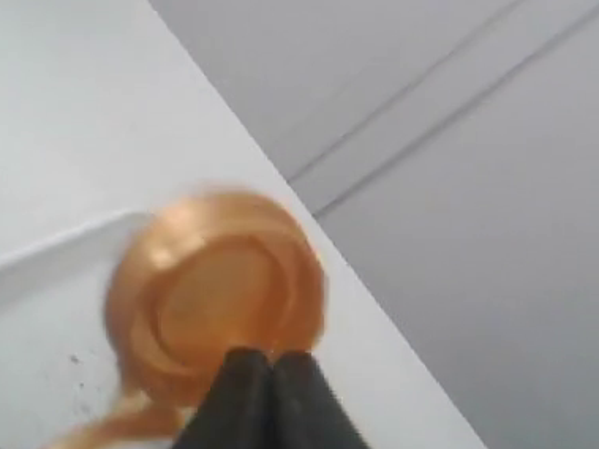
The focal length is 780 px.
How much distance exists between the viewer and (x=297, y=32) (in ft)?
3.768

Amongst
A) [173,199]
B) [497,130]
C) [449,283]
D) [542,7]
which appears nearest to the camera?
[173,199]

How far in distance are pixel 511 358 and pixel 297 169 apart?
16.77 inches

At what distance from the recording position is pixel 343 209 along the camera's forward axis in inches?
47.59

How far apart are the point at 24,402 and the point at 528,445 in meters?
0.975

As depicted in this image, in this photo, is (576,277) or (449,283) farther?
(449,283)

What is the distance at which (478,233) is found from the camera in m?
1.138

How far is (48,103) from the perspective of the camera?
52.7cm

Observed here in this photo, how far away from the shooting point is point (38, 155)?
49.4 centimetres

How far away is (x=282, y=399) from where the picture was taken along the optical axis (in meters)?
0.100

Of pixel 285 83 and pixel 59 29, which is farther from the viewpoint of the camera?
pixel 285 83

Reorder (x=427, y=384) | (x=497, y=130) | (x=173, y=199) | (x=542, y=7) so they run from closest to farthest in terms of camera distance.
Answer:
(x=173, y=199) → (x=427, y=384) → (x=542, y=7) → (x=497, y=130)

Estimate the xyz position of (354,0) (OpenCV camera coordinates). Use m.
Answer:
(0.078, -0.317, 1.101)

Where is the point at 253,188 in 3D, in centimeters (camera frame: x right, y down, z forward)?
(-3.9, -3.1, 66.7)

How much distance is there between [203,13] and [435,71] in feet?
1.223

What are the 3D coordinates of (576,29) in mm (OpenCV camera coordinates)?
(352, -249, 1009)

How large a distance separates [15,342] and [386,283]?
2.818 feet

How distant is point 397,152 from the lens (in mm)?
1147

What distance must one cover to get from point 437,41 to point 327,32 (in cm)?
16.0

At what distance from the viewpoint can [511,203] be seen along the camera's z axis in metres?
1.106

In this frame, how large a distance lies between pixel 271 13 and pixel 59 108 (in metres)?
0.676

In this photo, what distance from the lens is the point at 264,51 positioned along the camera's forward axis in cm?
117.8

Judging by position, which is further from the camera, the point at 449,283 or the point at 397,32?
the point at 449,283
